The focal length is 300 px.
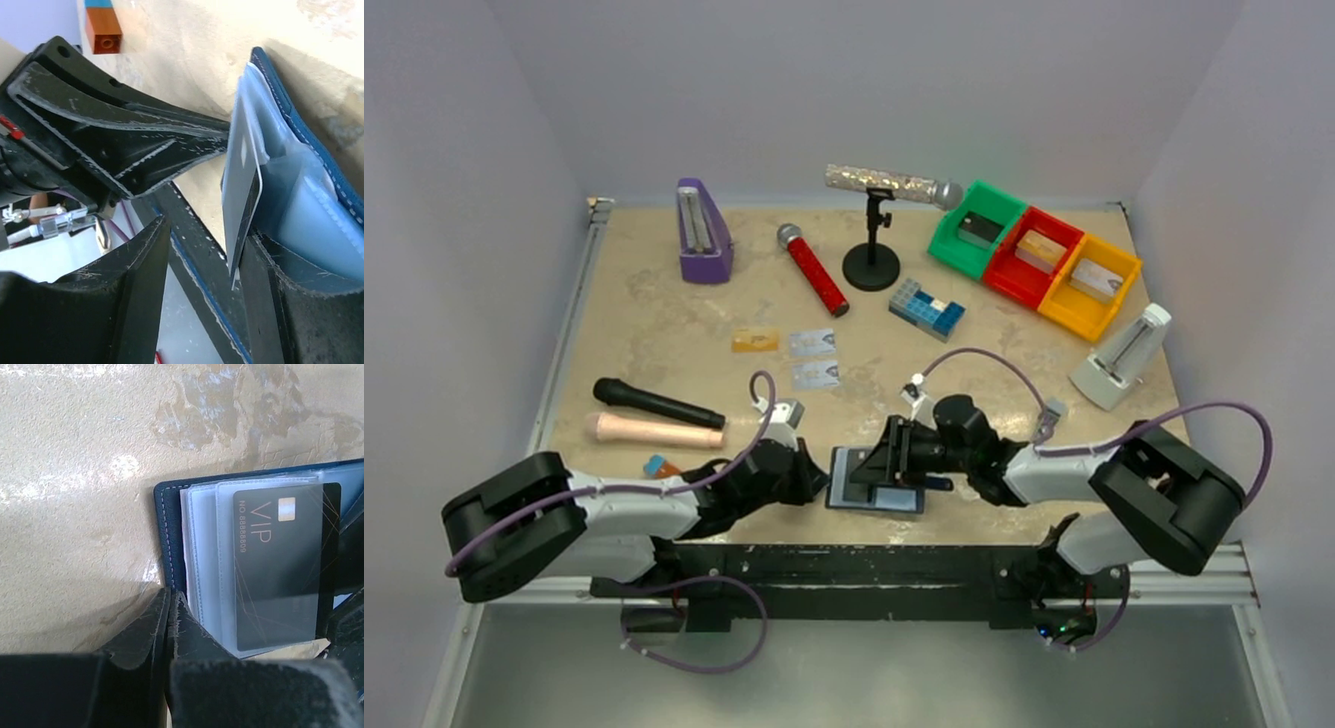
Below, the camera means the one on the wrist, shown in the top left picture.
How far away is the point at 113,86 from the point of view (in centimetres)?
18.5

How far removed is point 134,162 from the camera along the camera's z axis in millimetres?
193

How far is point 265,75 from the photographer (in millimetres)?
135

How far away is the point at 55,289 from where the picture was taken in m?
0.043

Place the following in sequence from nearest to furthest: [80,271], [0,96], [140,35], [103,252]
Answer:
[80,271]
[0,96]
[140,35]
[103,252]

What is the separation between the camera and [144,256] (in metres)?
0.093

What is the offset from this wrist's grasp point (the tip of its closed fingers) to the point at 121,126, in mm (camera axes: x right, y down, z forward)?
(-43, -51, 19)

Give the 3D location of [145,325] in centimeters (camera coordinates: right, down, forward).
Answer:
(-1.1, 4.5, 9.3)

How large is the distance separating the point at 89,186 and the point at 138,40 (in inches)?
7.08

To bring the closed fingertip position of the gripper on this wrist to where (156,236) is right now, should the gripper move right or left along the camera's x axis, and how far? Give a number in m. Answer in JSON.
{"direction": "left", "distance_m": 0.019}

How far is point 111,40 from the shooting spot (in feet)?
1.138

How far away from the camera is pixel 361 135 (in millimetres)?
113

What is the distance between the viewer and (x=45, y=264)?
9.244 feet

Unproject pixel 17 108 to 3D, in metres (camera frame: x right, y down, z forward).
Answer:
(-0.083, -0.037, 0.158)

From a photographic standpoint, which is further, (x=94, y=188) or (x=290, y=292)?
(x=94, y=188)

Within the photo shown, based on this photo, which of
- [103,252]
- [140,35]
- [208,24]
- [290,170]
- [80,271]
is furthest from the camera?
[103,252]

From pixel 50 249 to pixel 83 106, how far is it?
307.7cm

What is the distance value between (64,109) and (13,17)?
0.506 metres

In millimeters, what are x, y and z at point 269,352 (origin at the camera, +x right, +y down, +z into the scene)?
(23, 45, 76)

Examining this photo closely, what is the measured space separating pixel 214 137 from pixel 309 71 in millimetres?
66

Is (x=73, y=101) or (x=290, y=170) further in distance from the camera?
(x=73, y=101)

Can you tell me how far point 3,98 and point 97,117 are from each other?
0.147ft

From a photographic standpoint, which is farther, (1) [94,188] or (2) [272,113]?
(1) [94,188]

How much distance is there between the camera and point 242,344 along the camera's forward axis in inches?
9.47

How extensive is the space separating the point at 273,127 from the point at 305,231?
0.145 ft

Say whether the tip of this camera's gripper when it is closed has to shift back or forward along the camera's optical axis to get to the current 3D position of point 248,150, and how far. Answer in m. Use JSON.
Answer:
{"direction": "back", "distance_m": 0.020}

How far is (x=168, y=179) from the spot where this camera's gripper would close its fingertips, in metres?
0.059
